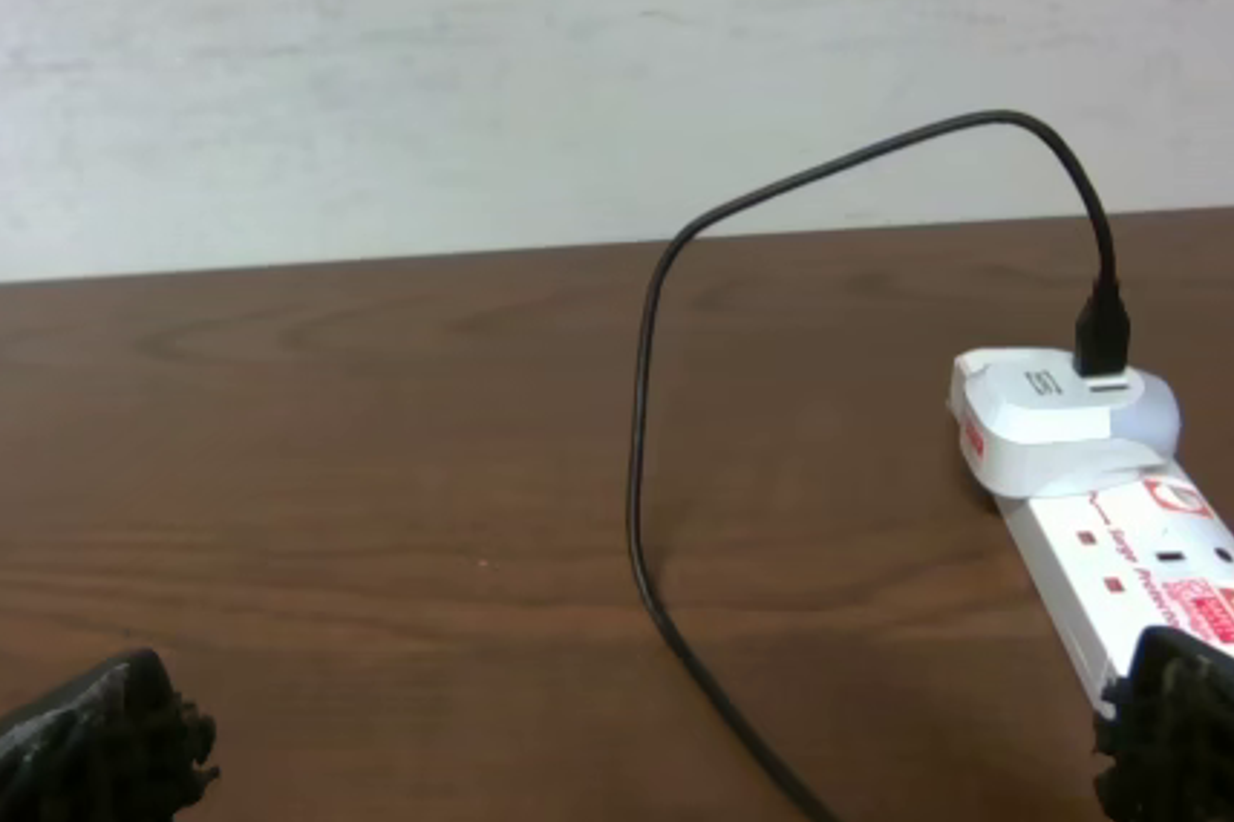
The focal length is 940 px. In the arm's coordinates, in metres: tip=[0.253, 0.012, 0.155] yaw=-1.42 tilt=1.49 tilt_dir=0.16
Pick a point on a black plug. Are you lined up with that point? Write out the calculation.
Black plug: at (1102, 333)
Spot straight below the gripper: below the picture
Gap right in the picture: about 0.157 m
Gap up in the picture: about 0.228 m
Picture right, in the arm's axes = (cos(yaw), sin(yaw)) = (cos(-1.42), sin(-1.42)) = (0.150, -0.989)
Picture up, in the arm's axes = (-sin(yaw), cos(yaw)) = (0.989, 0.150)
Move = gap right * picture right + gap up * picture up = 0.157 * (0.150, -0.989) + 0.228 * (0.989, 0.150) = (0.249, -0.121) m
New position = tip + move = (0.253, 0.012) + (0.249, -0.121) = (0.502, -0.109) m
Distance to move = sqrt(0.249^2 + (-0.121)^2) = 0.277 m
Lined up (within 0.02 m)? 0.277 >= 0.02, so no
